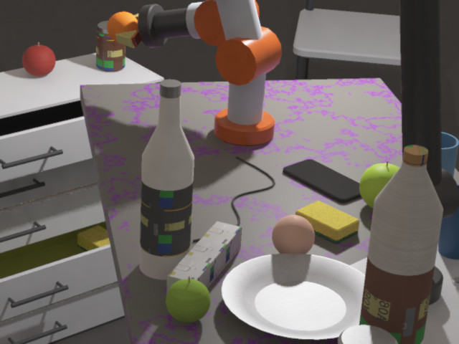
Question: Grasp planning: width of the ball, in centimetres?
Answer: 6 centimetres

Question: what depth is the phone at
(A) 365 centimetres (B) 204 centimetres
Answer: B

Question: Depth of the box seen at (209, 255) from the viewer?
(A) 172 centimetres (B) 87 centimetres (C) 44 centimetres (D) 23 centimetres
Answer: A

